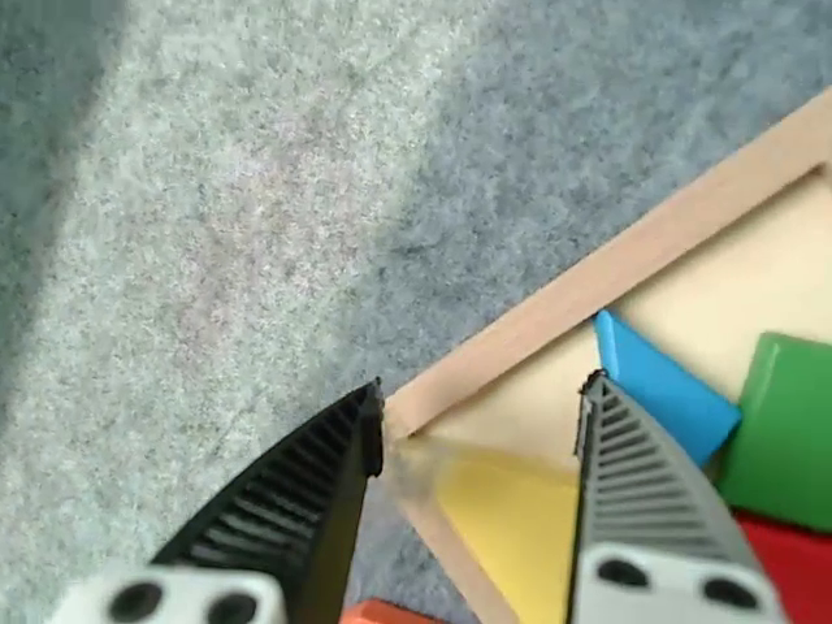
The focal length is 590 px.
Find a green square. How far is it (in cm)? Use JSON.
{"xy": [778, 460], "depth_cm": 11.4}
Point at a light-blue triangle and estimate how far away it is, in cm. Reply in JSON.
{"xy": [694, 415], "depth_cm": 11.6}
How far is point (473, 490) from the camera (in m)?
0.133
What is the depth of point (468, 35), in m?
0.126
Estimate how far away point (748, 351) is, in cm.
11.8
